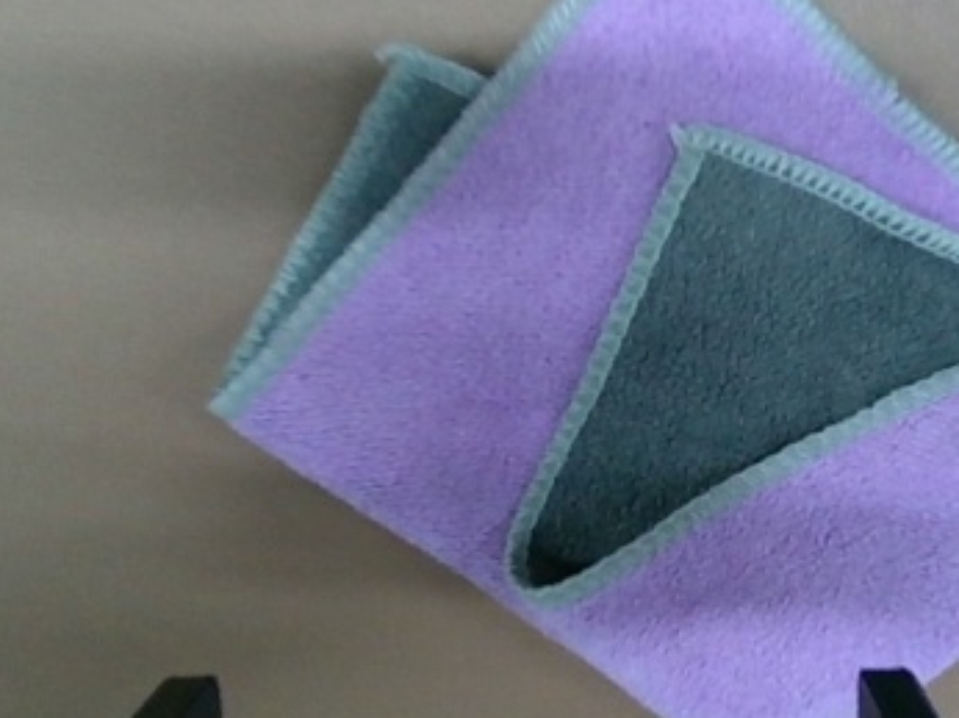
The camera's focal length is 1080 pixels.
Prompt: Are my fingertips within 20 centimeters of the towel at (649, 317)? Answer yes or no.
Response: Yes.

